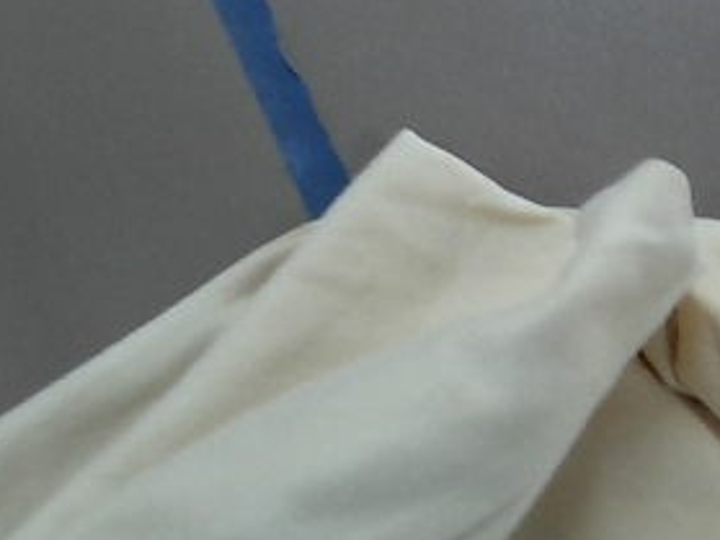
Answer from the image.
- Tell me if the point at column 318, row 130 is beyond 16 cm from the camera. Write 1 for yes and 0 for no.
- 1
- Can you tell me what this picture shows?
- It's a close-up of rumpled cream-colored fabric lying on a grey surface, with a strip of blue that looks like tape beside it.
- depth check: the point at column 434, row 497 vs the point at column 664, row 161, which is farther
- the point at column 664, row 161
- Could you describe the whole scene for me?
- A piece of off-white cloth with soft folds and a raised, rounded fold fills the lower part of the view. Behind it is a plain grey surface, crossed by a blue strip that looks like tape and disappears under the cloth. The image is slightly blurry.
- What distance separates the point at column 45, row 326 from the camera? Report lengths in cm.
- approx. 24 cm
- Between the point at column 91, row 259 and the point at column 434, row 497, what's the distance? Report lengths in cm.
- approx. 9 cm
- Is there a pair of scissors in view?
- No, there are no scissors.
